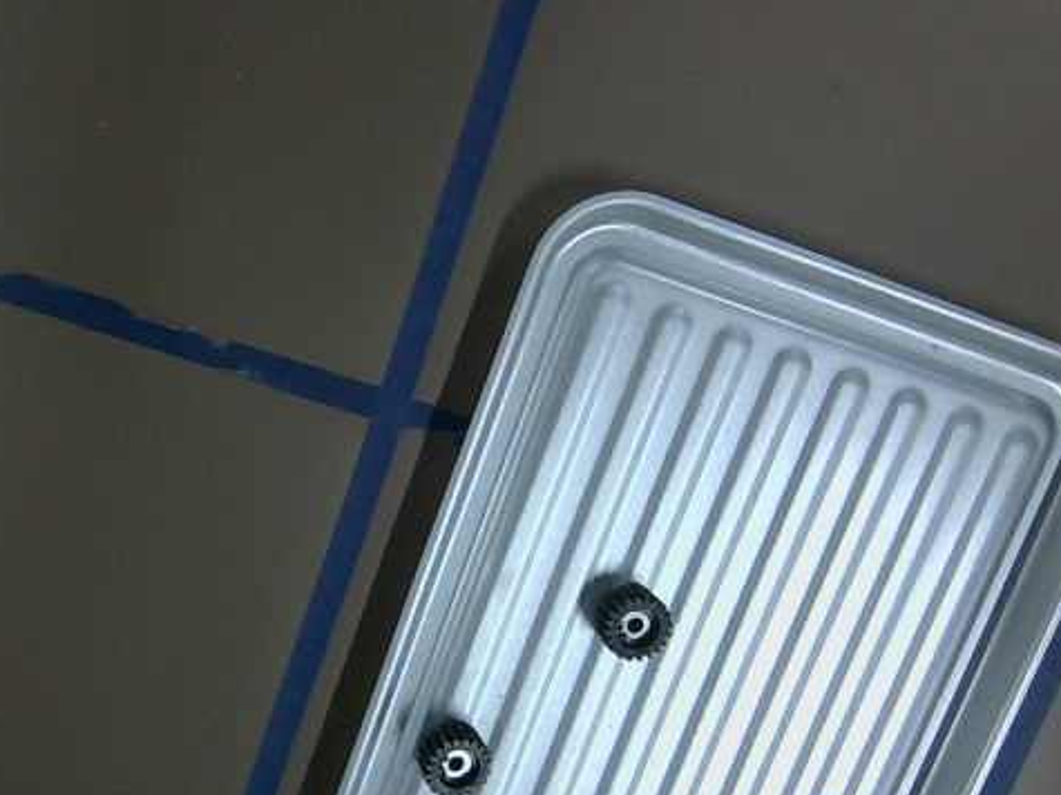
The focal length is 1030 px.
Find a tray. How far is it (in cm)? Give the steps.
Pixel: (829, 436)
Opposite edges: (422, 556), (993, 765)
Size in pixels = sqrt((993 - 422)^2 + (765 - 556)^2) = 608 px
Physical size ≈ 20.3 cm
Depth = focal length * physical size / size in pixels = 1030 * 20.3 / 608 = 34.4 cm
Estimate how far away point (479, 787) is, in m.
0.334
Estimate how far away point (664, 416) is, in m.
0.315
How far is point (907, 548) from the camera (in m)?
0.330
